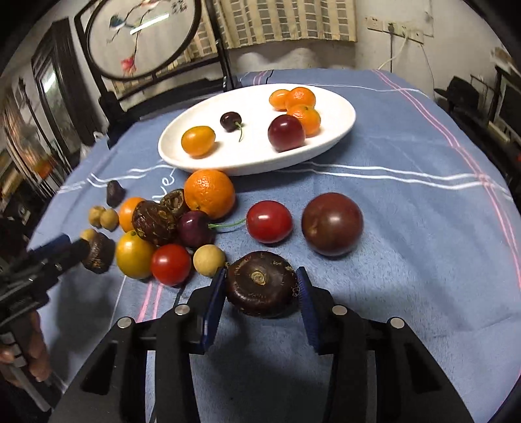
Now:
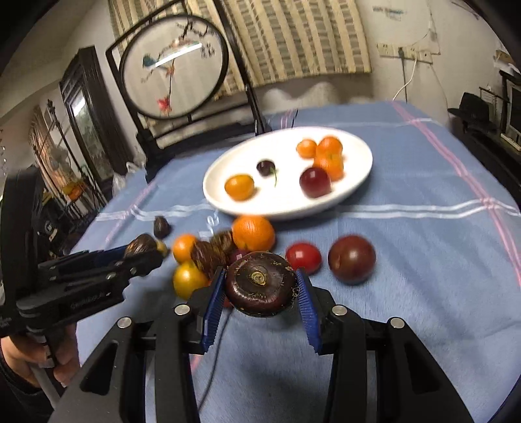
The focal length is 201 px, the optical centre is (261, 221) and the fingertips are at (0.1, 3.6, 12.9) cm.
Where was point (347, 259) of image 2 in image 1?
[326, 227]
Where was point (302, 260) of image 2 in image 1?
[268, 224]
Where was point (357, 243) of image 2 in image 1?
[338, 208]
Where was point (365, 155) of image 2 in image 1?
[346, 110]
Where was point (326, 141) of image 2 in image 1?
[301, 91]
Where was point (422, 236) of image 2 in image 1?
[413, 205]
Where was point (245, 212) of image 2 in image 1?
[202, 167]
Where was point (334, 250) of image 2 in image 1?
[310, 214]
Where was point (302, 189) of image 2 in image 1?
[271, 140]
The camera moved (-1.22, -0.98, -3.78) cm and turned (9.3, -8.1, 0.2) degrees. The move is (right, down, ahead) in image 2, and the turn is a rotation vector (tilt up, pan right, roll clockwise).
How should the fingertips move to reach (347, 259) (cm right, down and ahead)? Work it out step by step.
In image 1: (326, 227)
Lens distortion: too large to triangulate
Depth ≈ 14.1 cm
Right of the camera ≈ 6.6 cm
Down from the camera ≈ 2.9 cm
Offset = (right, down, depth) - fingertips = (6.6, 2.9, 14.1) - (0.1, 3.6, 12.9) = (6.5, -0.7, 1.2) cm
Is that point where the fingertips would close? no
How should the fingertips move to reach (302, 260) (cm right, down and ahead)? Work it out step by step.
In image 1: (268, 224)
Lens distortion: small
Corrected for the turn = (268, 224) rotated by (-9.3, 8.1, -0.2) degrees = (297, 257)
Disparity in x = 297 - 302 = -5 px, too small to triangulate
Depth ≈ 16.5 cm
Right of the camera = (x - centre x) × depth / focal length = (302 - 261) × 16.5 / 201 = 3.4 cm
Down from the camera = (y - centre y) × depth / focal length = (260 - 221) × 16.5 / 201 = 3.2 cm
Offset = (right, down, depth) - fingertips = (3.4, 3.2, 16.5) - (0.1, 3.6, 12.9) = (3.3, -0.4, 3.6) cm
Is that point where the fingertips would close? no
